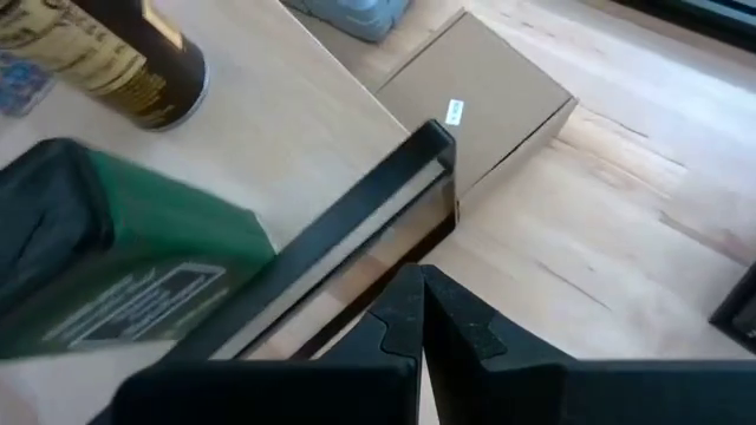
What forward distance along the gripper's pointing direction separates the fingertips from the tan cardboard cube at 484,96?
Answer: 6.7 in
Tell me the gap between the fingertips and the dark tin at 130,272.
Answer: 3.2 in
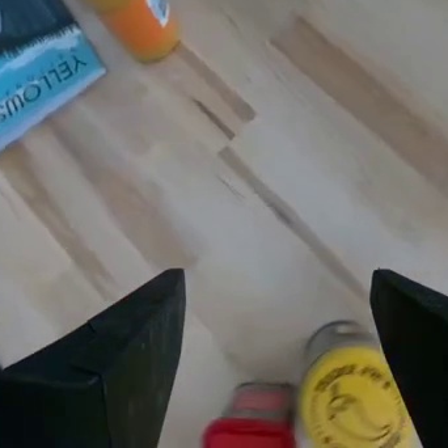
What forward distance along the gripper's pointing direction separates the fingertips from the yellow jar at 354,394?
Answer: 1.6 in
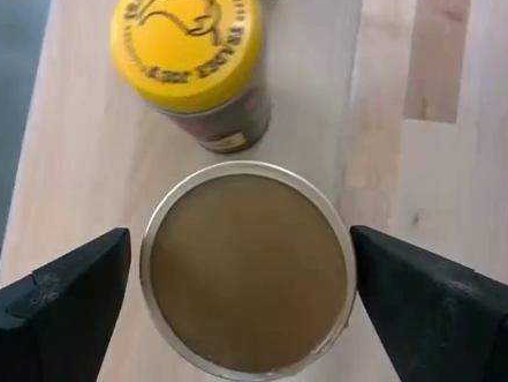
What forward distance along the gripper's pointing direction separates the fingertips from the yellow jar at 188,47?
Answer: 0.9 in
